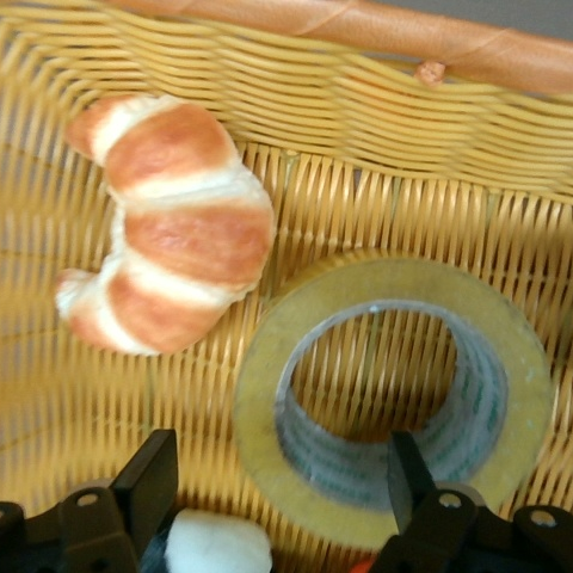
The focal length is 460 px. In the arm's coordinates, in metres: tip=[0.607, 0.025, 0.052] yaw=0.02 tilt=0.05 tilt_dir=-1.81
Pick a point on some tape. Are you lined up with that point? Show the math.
Tape: pixel (324, 478)
Where the gripper would land: (282, 460)
Gap right in the picture ≈ 0.016 m
Gap up in the picture ≈ -0.013 m
Picture right, in the arm's axes = (cos(yaw), sin(yaw)) = (cos(0.02), sin(0.02)) = (1.000, 0.020)
Picture up, in the arm's axes = (-sin(yaw), cos(yaw)) = (-0.020, 1.000)
Move = gap right · picture right + gap up · picture up = 0.016 · (1.000, 0.020) + (-0.013) · (-0.020, 1.000) = (0.016, -0.013) m
New position = tip + move = (0.607, 0.025) + (0.016, -0.013) = (0.623, 0.012) m
Distance to move = √(0.016² + (-0.013)²) = 0.021 m
Lined up (within 0.02 m)? 0.021 ≥ 0.02, so no
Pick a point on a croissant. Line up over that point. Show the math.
Croissant: pixel (193, 220)
Where the gripper would land: (282, 460)
Gap right in the picture ≈ -0.026 m
Gap up in the picture ≈ 0.088 m
Picture right, in the arm's axes = (cos(yaw), sin(yaw)) = (cos(0.02), sin(0.02)) = (1.000, 0.020)
Picture up, in the arm's axes = (-sin(yaw), cos(yaw)) = (-0.020, 1.000)
Move = gap right · picture right + gap up · picture up = -0.026 · (1.000, 0.020) + 0.088 · (-0.020, 1.000) = (-0.028, 0.087) m
New position = tip + move = (0.607, 0.025) + (-0.028, 0.087) = (0.579, 0.112) m
Distance to move = √((-0.028)² + 0.087²) = 0.091 m
Lined up to begin with (within 0.02 m)? 0.091 ≥ 0.02, so no
